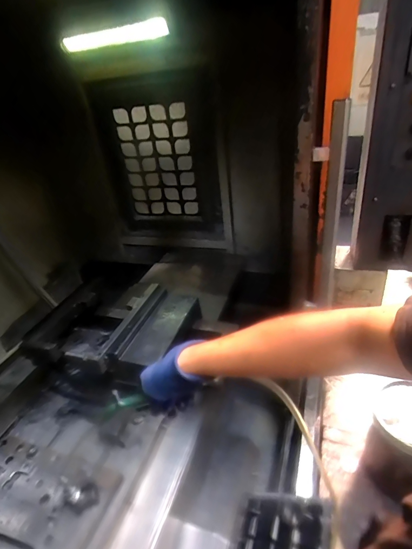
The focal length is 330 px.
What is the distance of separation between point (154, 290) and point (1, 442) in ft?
1.805

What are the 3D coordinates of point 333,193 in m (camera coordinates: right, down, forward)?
(0.331, -0.212, 0.866)

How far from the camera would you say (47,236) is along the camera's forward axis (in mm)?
2156

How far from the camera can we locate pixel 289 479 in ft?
3.363

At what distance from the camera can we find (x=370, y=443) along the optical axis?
3.750ft

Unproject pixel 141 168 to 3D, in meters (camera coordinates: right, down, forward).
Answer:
(-0.351, -0.574, 1.806)

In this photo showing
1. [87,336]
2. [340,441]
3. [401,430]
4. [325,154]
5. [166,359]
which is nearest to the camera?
[166,359]

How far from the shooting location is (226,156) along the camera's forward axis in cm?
143.4

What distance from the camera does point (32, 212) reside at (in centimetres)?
204.0

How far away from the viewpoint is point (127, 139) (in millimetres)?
1758

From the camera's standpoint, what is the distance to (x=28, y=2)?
4.774ft

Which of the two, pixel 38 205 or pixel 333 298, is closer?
pixel 333 298

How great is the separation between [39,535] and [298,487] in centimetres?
61.2

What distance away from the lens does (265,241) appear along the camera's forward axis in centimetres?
179.1

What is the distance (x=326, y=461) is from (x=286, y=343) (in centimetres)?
125.8

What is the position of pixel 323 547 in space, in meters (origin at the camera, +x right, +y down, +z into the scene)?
(0.244, 0.566, 0.689)

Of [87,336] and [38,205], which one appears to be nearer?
[87,336]

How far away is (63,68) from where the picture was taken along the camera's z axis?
165.3cm

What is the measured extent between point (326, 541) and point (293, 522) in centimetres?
7.3

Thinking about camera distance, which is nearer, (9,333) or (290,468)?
(290,468)

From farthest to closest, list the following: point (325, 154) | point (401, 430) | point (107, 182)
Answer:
1. point (107, 182)
2. point (401, 430)
3. point (325, 154)

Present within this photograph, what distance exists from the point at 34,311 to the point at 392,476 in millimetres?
1750

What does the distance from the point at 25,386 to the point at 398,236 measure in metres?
1.194
